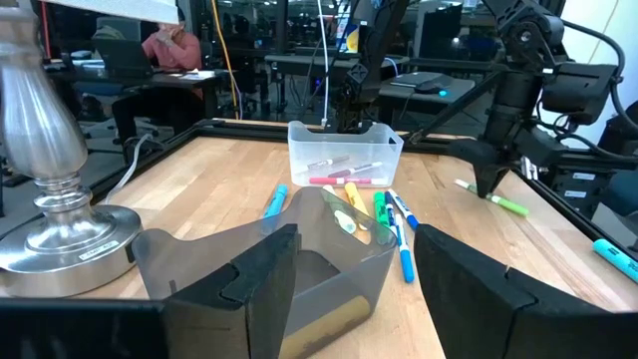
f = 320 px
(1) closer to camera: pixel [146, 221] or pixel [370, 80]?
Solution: pixel [146, 221]
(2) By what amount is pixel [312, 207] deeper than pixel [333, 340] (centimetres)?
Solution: 9.7
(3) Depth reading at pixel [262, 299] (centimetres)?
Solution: 6.5
